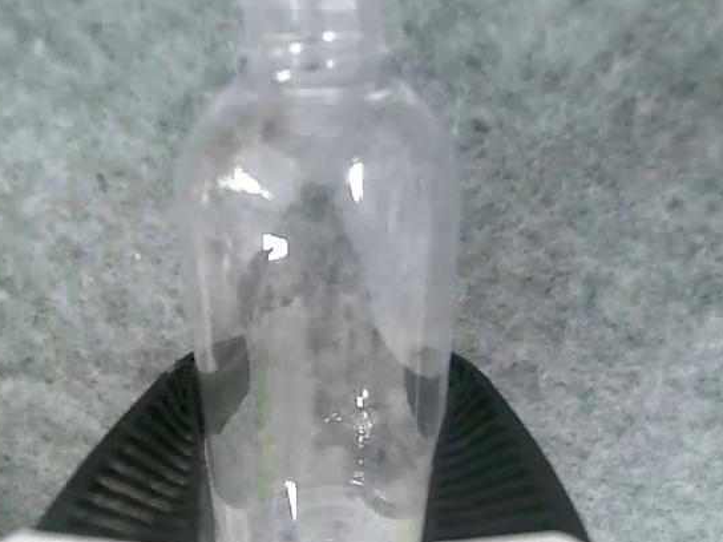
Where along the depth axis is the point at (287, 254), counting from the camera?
4.3 inches
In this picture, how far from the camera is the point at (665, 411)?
5.2 inches
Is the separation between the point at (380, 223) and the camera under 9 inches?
yes
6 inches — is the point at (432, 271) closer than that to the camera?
yes
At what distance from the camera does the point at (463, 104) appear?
4.1 inches
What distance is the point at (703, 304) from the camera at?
4.7 inches
